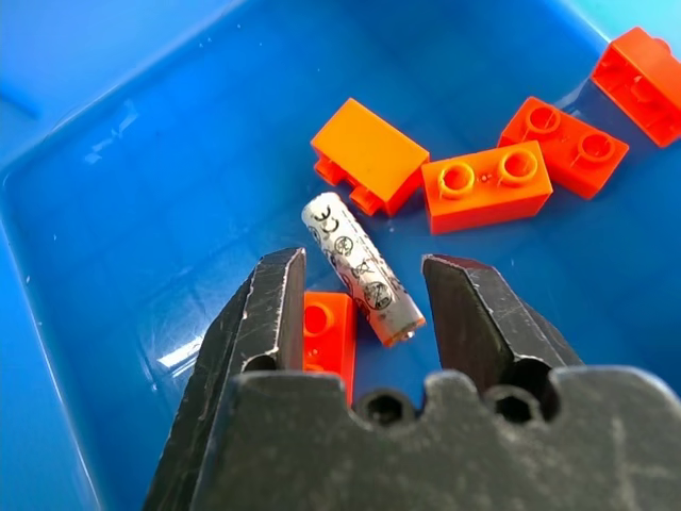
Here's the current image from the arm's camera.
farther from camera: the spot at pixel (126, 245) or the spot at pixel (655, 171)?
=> the spot at pixel (126, 245)
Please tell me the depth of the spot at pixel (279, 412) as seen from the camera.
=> 5.4cm
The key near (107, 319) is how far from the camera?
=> no key visible
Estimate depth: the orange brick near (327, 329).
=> 11.2cm
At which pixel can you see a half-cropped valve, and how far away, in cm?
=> not found
